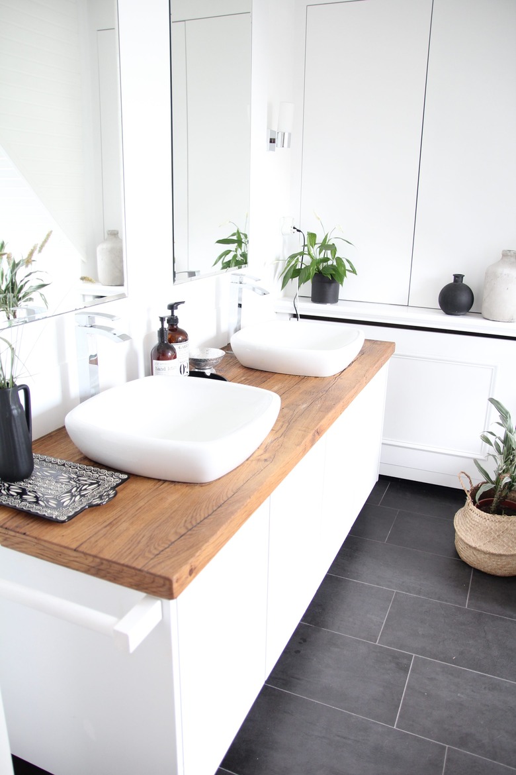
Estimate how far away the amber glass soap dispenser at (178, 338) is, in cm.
180.1
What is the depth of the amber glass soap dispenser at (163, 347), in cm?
173.4
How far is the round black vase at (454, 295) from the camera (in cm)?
270.7
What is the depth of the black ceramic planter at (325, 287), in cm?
294.1
